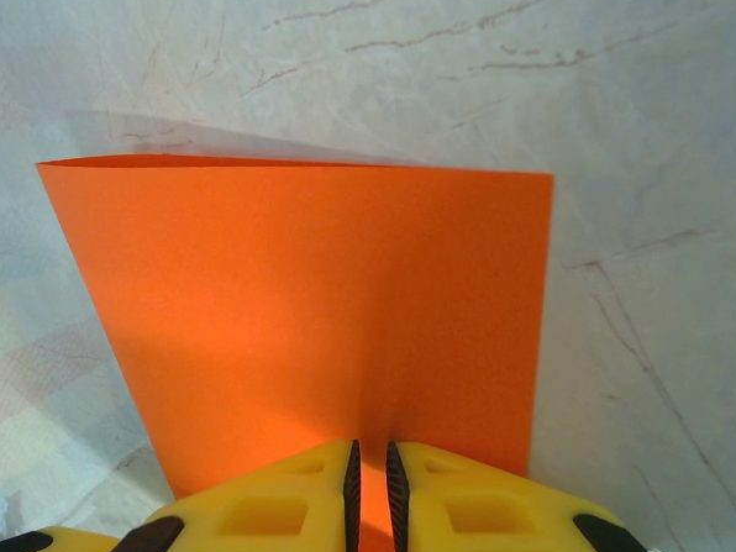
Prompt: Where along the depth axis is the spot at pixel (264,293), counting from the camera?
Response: It's roughly 8.8 cm from the lens.

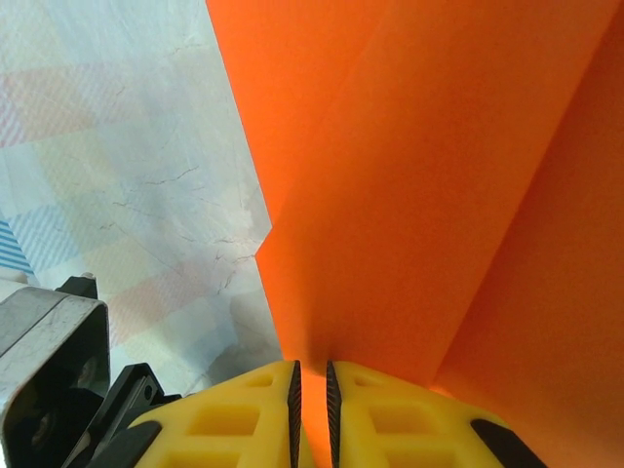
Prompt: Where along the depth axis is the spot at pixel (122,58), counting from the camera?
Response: It's roughly 12.6 cm from the lens.

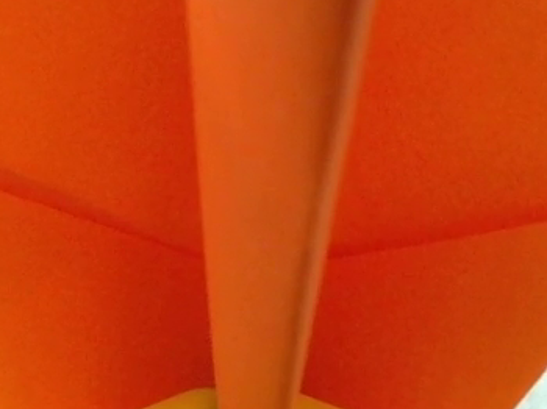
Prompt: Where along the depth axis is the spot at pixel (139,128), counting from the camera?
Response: It's roughly 8.3 cm from the lens.

